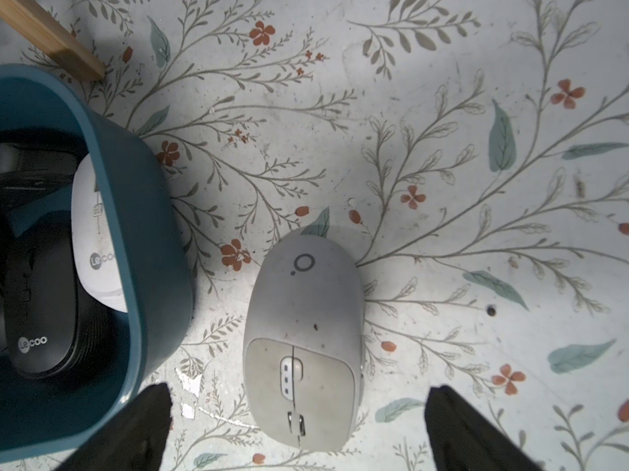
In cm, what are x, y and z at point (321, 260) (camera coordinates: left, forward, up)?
(-0.3, 15.5, -1.2)

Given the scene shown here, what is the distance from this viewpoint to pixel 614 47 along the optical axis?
15.2 centimetres

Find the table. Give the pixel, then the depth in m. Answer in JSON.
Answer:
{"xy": [532, 110], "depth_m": 0.158}

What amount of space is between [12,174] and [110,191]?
3.13 inches

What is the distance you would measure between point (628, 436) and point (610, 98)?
0.520 ft

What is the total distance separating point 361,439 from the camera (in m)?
0.176

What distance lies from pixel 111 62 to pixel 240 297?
0.171 meters

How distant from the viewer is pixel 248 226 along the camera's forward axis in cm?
18.2

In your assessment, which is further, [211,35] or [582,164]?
[211,35]

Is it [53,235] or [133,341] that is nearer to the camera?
[133,341]

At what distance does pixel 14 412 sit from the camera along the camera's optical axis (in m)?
0.176

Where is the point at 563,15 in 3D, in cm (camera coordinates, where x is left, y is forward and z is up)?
(-12.6, 15.5, 10.4)

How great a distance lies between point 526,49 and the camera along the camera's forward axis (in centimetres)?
15.8

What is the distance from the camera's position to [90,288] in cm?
16.3

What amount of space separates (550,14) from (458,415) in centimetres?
18.7

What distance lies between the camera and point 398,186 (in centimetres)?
16.9

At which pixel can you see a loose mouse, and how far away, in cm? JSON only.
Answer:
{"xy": [303, 321], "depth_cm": 14.1}

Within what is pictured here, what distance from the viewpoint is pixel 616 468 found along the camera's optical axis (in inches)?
6.22

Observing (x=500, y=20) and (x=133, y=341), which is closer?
(x=133, y=341)
